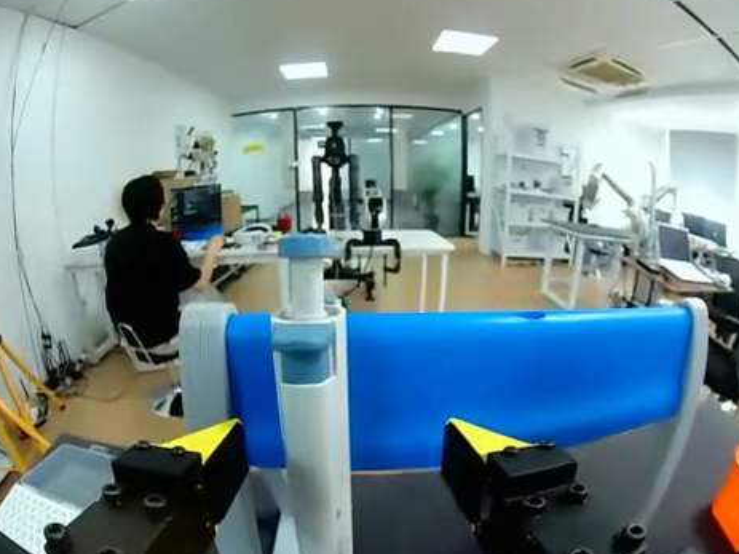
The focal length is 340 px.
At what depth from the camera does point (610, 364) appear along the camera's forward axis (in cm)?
13.6

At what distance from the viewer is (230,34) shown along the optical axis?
2.494 meters

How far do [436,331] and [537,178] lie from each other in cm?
474.3

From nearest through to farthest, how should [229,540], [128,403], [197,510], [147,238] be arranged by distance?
1. [197,510]
2. [229,540]
3. [147,238]
4. [128,403]

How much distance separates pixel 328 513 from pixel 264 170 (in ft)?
19.202

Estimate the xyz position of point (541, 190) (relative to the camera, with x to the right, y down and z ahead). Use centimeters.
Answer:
(233.2, -118.2, 406.4)

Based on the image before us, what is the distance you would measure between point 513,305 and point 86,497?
308.1 centimetres

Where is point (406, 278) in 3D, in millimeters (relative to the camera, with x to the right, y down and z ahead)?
(386, 16, 3551)

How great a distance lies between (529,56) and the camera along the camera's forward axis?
2917 millimetres

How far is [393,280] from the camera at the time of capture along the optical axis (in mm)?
3508

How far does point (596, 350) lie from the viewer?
135mm

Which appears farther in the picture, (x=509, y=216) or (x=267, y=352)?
(x=509, y=216)

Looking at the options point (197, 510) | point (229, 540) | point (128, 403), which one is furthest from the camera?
point (128, 403)

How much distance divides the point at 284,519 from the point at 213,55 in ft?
13.616

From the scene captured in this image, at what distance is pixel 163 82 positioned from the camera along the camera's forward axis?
9.364 feet

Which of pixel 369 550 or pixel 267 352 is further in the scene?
pixel 369 550

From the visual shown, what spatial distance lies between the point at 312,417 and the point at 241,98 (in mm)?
6108

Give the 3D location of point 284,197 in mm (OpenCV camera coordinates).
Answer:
(-1404, -1360, 5494)

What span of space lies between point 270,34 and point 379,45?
3.941 feet

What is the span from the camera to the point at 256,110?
16.557 ft

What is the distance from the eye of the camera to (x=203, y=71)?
3.348 m

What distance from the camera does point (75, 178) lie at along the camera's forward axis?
5.858 feet

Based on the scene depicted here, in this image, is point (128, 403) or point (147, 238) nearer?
point (147, 238)
